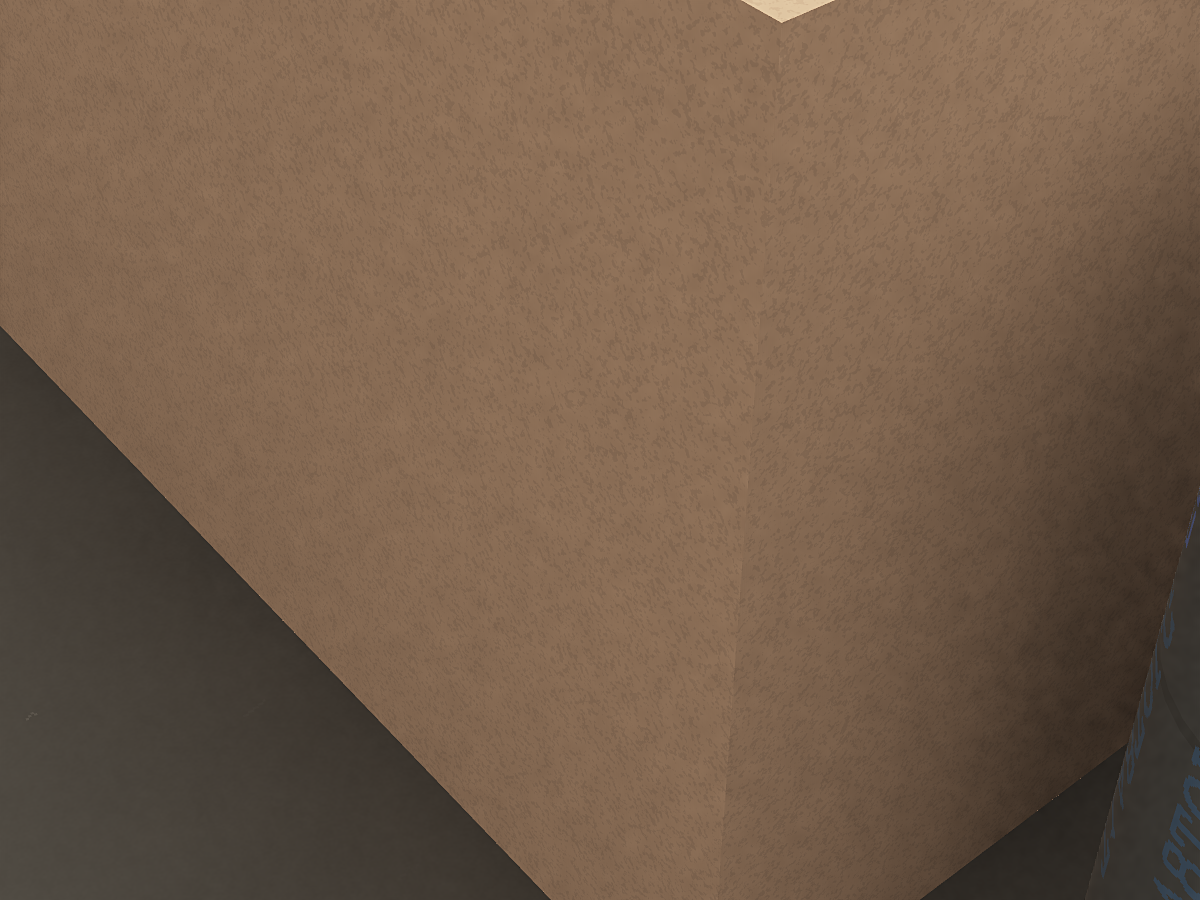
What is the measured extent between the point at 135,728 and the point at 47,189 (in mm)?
99

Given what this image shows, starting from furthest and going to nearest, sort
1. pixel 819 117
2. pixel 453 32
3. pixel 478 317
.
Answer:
1. pixel 478 317
2. pixel 453 32
3. pixel 819 117

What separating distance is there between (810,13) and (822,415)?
0.170 ft

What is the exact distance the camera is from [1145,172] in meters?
0.23

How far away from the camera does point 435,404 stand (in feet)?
0.87

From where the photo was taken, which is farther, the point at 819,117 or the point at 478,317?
the point at 478,317

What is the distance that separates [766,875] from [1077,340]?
0.275 ft

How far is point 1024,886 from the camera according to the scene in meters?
0.31

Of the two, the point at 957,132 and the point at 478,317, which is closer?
the point at 957,132

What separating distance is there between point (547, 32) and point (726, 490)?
5.3cm

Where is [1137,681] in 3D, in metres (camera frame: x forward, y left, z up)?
(0.321, -0.088, -0.038)

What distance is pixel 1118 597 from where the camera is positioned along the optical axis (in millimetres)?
297

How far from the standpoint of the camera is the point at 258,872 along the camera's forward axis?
0.31 meters

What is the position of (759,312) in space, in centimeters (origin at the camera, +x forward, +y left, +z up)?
(19.7, -1.6, 1.4)

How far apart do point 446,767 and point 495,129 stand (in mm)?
133

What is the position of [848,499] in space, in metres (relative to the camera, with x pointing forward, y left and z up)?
(0.228, -0.029, -0.006)

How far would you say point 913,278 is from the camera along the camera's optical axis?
0.695ft

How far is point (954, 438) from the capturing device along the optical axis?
23.7 centimetres

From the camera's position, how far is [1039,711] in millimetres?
300

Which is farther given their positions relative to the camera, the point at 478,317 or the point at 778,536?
the point at 478,317

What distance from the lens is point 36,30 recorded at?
325mm

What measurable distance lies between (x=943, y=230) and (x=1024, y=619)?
0.09m

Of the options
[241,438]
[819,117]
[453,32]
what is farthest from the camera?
[241,438]
